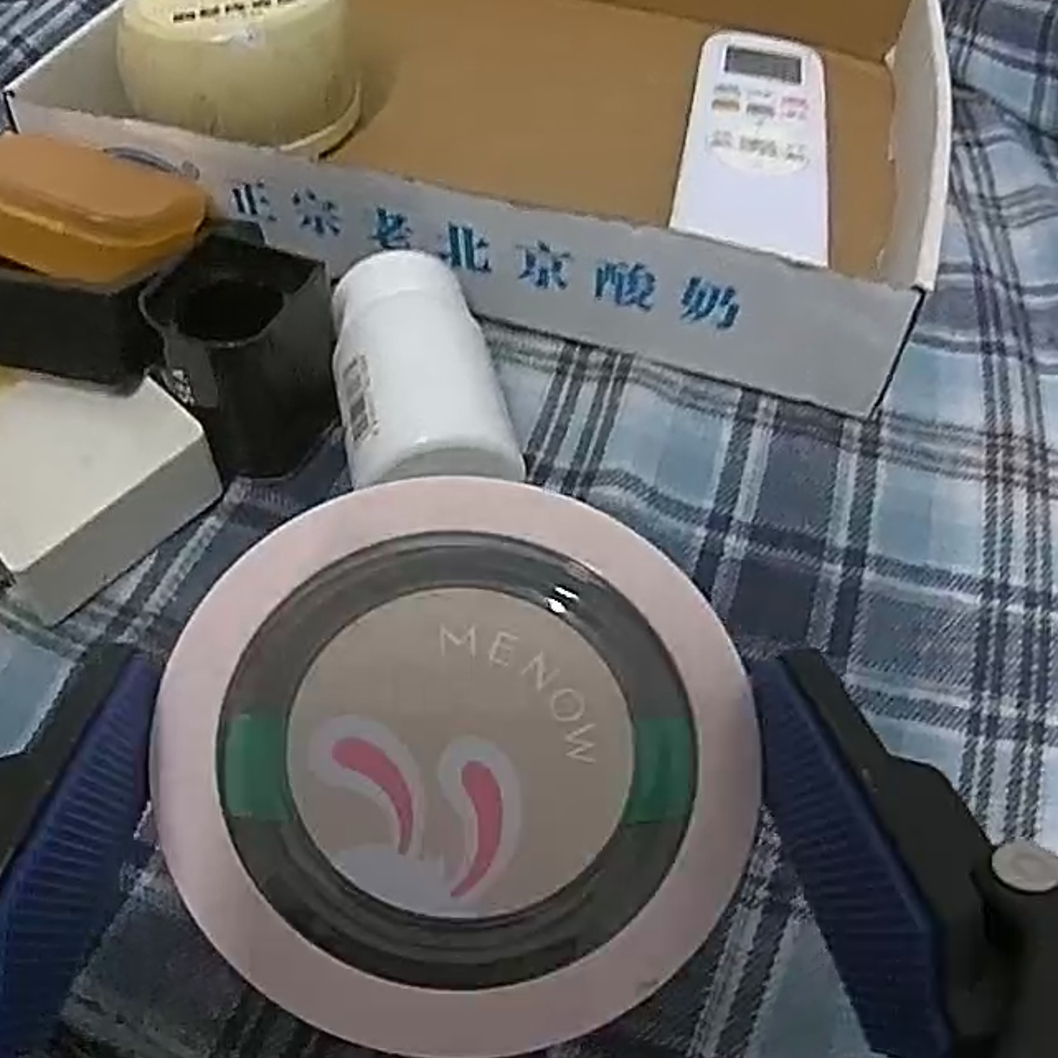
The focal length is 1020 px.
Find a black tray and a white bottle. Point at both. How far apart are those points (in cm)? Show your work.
Black tray: at (15, 309), depth ~ 19.5 cm
White bottle: at (420, 375), depth ~ 19.0 cm
Offset in the image plane ~ 8.4 cm
Depth offset = 19.5 - 19.0 = 0.5 cm
Total distance = sqrt(offset in the image plane**2 + depth offset**2) = sqrt(8.4**2 + 0.5**2) = 8.4 cm
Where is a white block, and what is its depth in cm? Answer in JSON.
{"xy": [81, 482], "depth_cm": 18.7}
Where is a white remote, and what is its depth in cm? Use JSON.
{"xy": [758, 144], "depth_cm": 26.5}
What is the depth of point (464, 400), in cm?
18.6
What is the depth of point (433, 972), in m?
0.10
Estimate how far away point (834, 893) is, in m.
0.09
